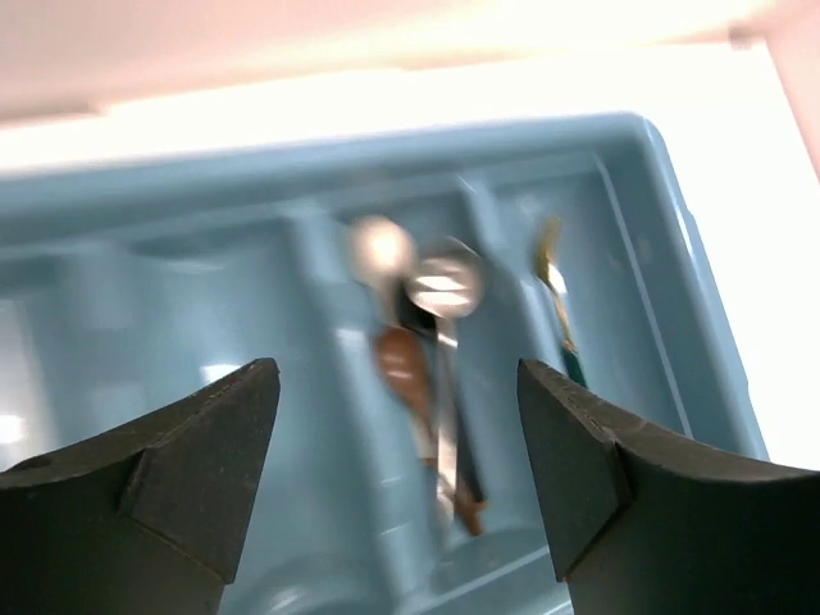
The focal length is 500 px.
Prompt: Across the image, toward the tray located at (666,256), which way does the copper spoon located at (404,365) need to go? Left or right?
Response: right

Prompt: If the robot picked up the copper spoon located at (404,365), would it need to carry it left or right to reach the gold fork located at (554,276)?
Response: right

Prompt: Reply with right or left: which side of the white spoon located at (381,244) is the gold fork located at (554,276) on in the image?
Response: right

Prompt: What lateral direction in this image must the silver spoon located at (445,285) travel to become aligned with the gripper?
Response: left

